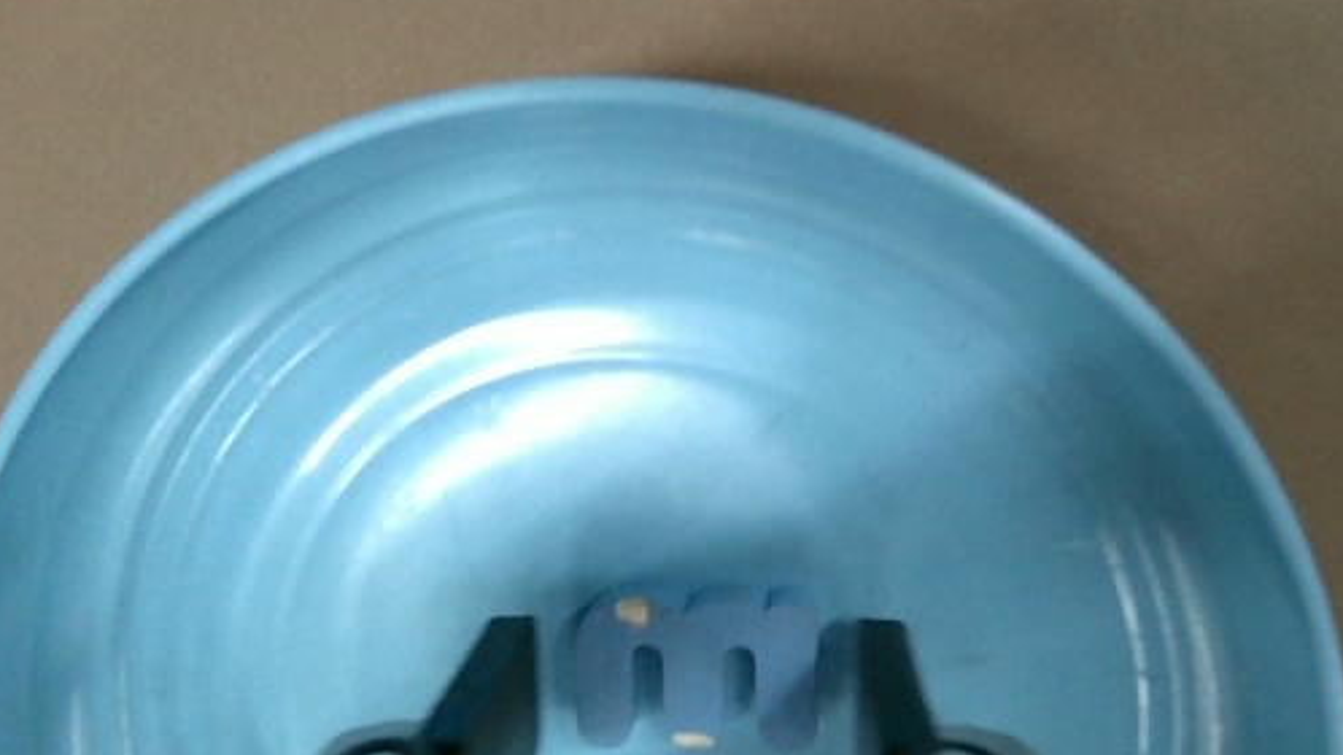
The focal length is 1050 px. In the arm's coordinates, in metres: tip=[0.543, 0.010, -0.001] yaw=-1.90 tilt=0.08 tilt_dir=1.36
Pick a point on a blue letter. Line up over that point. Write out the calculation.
Blue letter: at (699, 664)
Spot straight below the gripper: (692, 711)
Offset right in the image ≈ 0.003 m
Offset up in the image ≈ 0.010 m
Image right, in the arm's axes = (cos(yaw), sin(yaw)) = (cos(-1.90), sin(-1.90)) = (-0.323, -0.946)
Image up, in the arm's axes = (-sin(yaw), cos(yaw)) = (0.946, -0.323)
Move = offset right · image right + offset up · image up = 0.003 · (-0.323, -0.946) + 0.010 · (0.946, -0.323) = (0.008, -0.006) m
Goal = tip + move = (0.543, 0.010) + (0.008, -0.006) = (0.551, 0.004) m
Length of the move = √(0.008² + (-0.006)²) = 0.010 m
Lined up already (within 0.02 m)? 0.010 < 0.02, so yes
